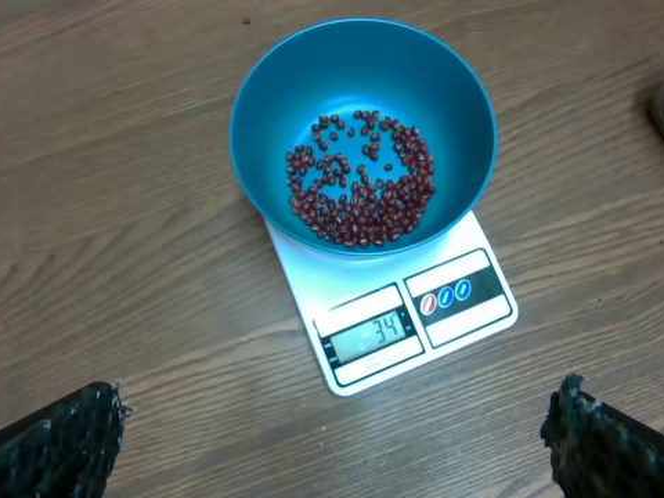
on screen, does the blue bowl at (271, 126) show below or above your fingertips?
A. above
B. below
A
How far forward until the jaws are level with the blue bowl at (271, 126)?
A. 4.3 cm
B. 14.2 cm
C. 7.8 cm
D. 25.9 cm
D
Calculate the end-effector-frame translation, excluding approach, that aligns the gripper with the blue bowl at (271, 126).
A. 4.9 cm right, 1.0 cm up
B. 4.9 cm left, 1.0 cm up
B
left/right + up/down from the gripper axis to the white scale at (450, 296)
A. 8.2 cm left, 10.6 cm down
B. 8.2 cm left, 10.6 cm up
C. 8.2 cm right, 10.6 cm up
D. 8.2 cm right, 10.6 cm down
D
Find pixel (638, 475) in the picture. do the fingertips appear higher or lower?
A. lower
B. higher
B
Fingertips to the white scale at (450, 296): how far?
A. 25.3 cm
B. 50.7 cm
A
